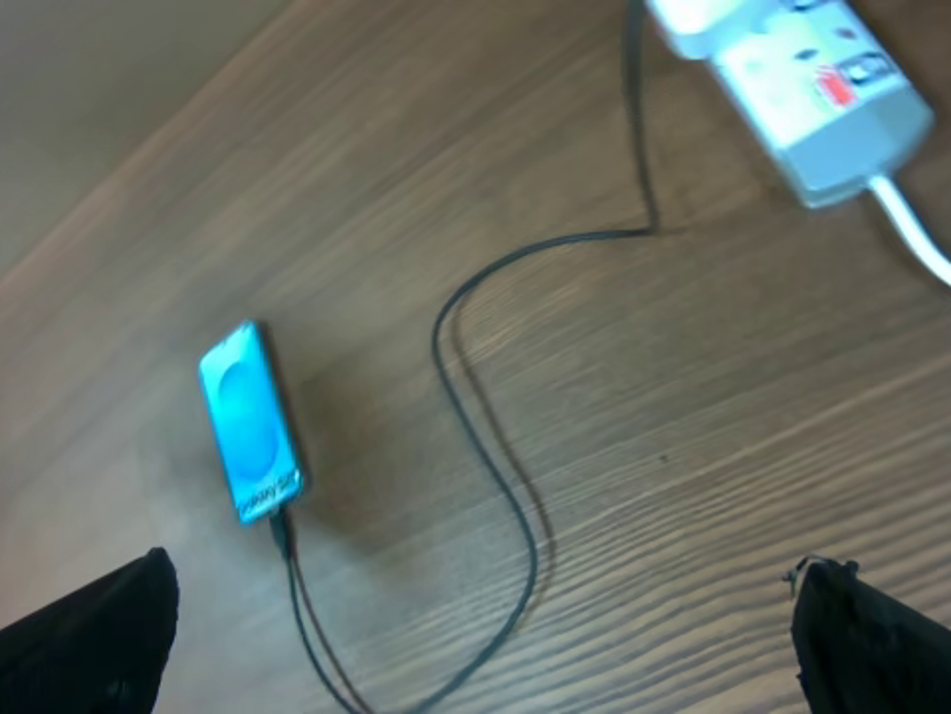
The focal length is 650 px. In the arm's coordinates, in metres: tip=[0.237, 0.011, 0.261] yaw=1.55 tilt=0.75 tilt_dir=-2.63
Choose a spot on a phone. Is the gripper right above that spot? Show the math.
Phone: at (258, 445)
Going straight down, the gripper lands at: (712, 518)
Error right in the image ≈ -0.318 m
Error up in the image ≈ 0.042 m
Image right, in the arm's axes = (cos(yaw), sin(yaw)) = (cos(1.55), sin(1.55)) = (0.021, 1.000)
Image up, in the arm's axes = (-sin(yaw), cos(yaw)) = (-1.000, 0.021)
Move = error right × image right + error up × image up = -0.318 × (0.021, 1.000) + 0.042 × (-1.000, 0.021) = (-0.049, -0.317) m
Target = tip + move = (0.237, 0.011) + (-0.049, -0.317) = (0.188, -0.306) m
Length of the move = √((-0.049)² + (-0.317)²) = 0.321 m
Lined up (within 0.02 m)? 0.321 ≥ 0.02, so no
